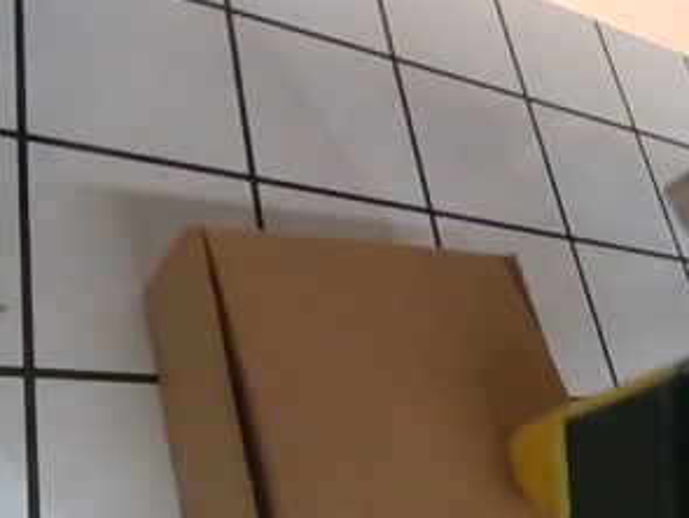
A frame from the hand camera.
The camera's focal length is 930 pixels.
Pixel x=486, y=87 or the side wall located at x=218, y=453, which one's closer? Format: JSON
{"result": "side wall located at x=218, y=453"}
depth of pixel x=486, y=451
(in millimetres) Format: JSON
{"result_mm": 319}
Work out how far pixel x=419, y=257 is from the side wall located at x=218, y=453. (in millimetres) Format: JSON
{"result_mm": 115}
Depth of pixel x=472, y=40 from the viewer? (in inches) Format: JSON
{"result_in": 22.4}
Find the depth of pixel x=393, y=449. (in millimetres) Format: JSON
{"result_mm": 301}
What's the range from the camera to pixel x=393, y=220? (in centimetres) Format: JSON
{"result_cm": 45.2}
